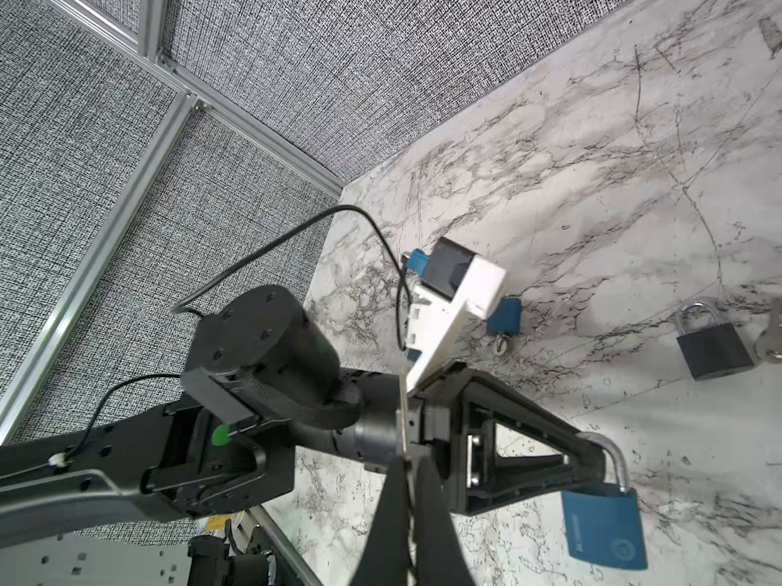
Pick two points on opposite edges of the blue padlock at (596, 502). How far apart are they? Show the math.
True size ≈ 3.7 cm
Endpoints: (563, 507), (636, 497)
Size in pixels = sqrt((636 - 563)^2 + (507 - 497)^2) = 74 px
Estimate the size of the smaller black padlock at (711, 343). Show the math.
True size ≈ 5.3 cm
Endpoints: (693, 300), (725, 375)
Size in pixels = sqrt((725 - 693)^2 + (375 - 300)^2) = 82 px
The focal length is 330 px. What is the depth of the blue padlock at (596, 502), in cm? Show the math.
Distance = focal length * true size / size in pixels = 330 * 3.7 / 74 = 16.5 cm
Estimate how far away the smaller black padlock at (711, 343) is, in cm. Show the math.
Distance = focal length * true size / size in pixels = 330 * 5.3 / 82 = 21.3 cm
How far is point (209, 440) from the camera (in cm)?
23.4
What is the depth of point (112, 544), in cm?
34.0
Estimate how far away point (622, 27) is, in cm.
39.7
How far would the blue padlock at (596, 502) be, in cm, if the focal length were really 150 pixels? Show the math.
Distance = focal length * true size / size in pixels = 150 * 3.7 / 74 = 7.5 cm
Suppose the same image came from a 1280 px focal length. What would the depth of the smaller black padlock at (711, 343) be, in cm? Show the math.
Distance = focal length * true size / size in pixels = 1280 * 5.3 / 82 = 82.7 cm
